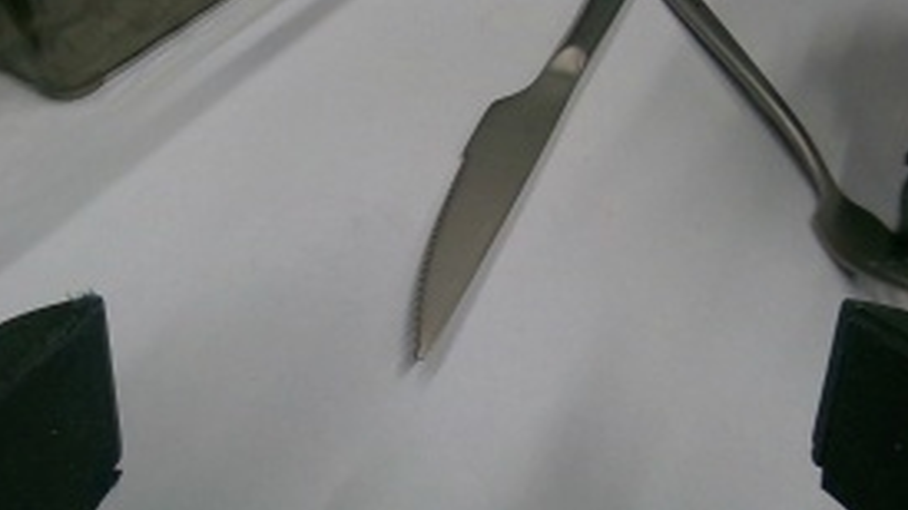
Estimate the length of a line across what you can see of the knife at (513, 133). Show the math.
True size ≈ 1.9 cm
Edges: (485, 118), (541, 148)
Apparent size = √((541 - 485)² + (148 - 118)²) = 64 px
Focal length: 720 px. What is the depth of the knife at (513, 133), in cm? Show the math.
Depth = focal length × true size / apparent size = 720 × 1.9 / 64 = 21.4 cm
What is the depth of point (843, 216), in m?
0.202
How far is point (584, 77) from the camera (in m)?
0.233
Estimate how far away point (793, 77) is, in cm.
24.5
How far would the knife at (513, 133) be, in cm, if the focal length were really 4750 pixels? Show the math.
Depth = focal length × true size / apparent size = 4750 × 1.9 / 64 = 141.0 cm
